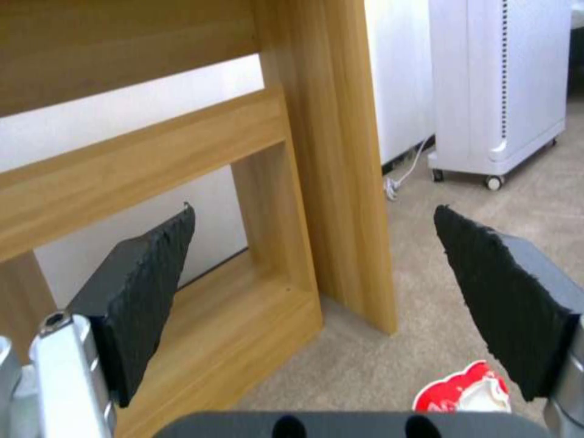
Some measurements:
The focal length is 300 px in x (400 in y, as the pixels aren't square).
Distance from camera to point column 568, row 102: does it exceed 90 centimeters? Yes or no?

yes

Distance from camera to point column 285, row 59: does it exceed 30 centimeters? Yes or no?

yes

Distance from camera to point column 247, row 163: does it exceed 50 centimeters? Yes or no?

yes

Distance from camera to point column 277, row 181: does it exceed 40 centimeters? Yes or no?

yes

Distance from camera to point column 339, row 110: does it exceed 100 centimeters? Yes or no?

no

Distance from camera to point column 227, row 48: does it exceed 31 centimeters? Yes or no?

yes

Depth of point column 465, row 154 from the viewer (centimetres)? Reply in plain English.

The z-distance from the camera to point column 465, row 154 is 117.4 centimeters.

